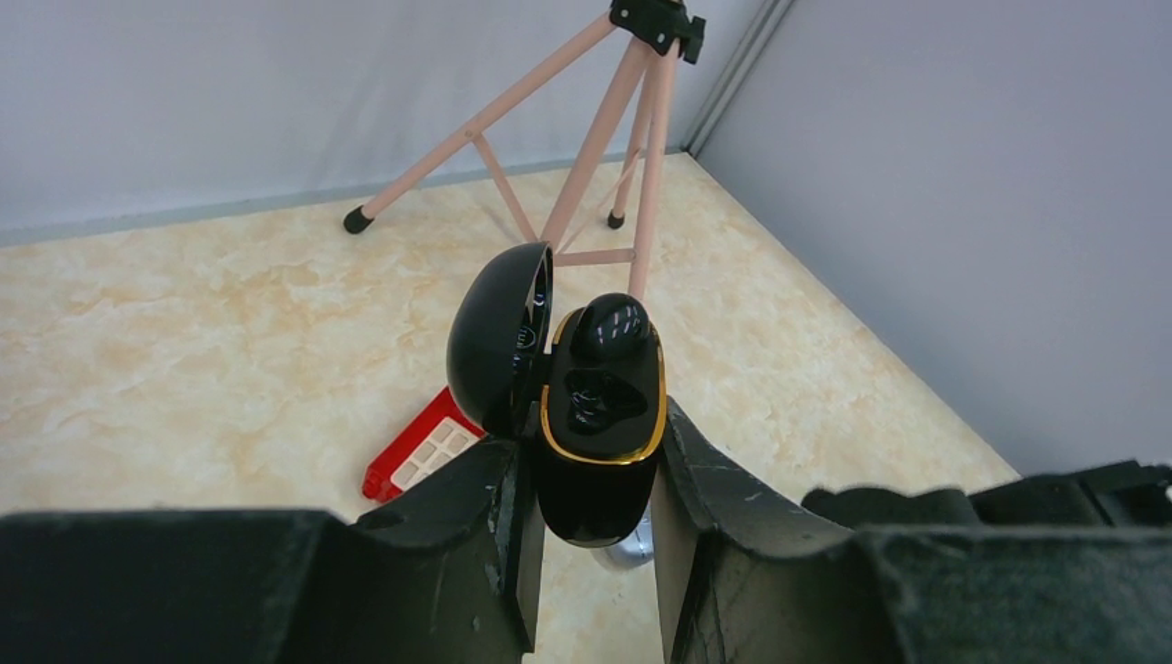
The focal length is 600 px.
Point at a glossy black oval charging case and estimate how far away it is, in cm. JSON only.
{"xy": [575, 397], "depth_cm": 10.9}
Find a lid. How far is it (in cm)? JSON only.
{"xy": [498, 335], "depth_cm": 10.0}
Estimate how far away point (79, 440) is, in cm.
35.7
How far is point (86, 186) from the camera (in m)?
0.449
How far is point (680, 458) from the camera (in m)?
0.099
